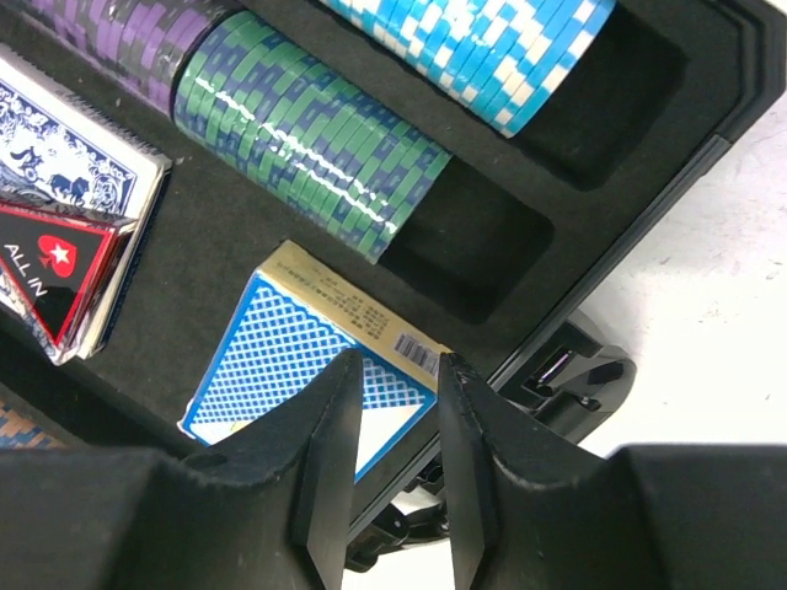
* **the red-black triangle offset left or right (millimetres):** left by 120
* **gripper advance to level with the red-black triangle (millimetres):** 43
